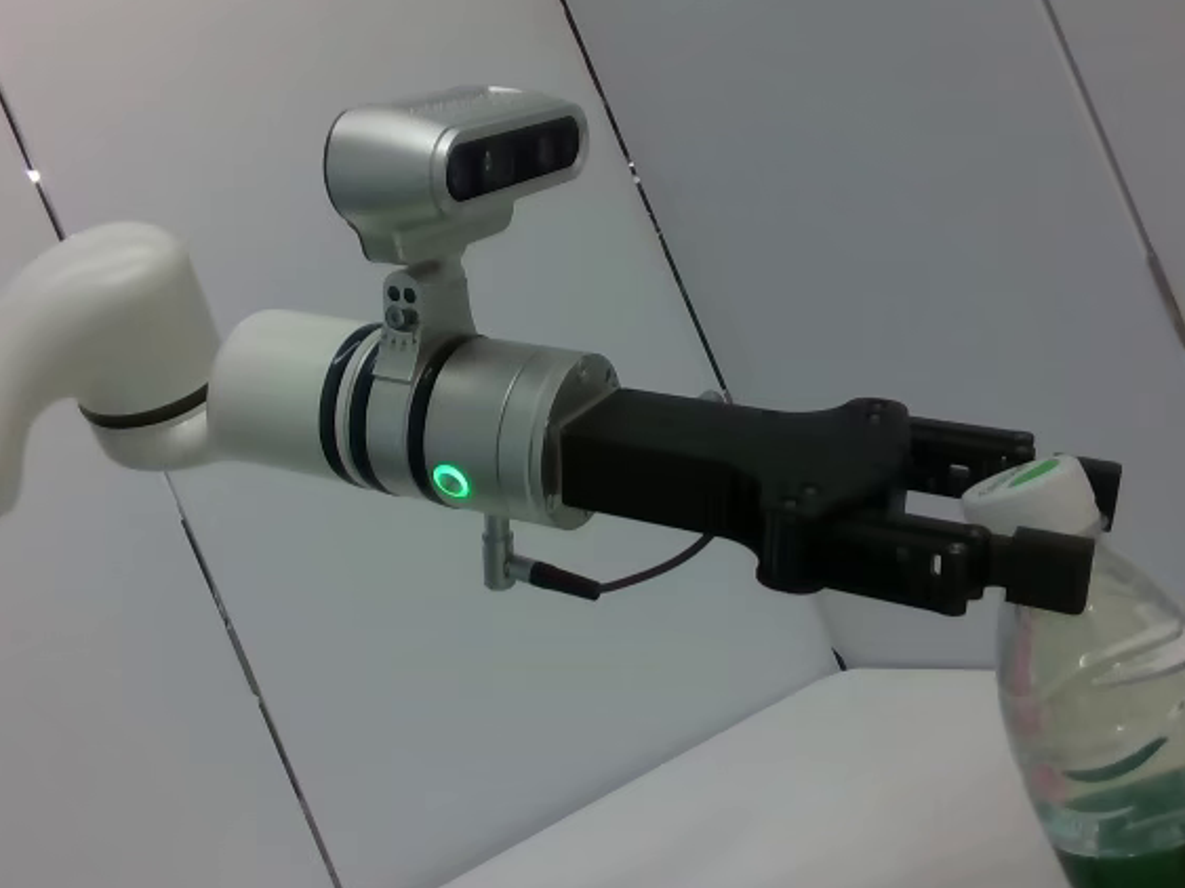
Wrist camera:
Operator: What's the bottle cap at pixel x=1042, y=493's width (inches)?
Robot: approximately 0.7 in
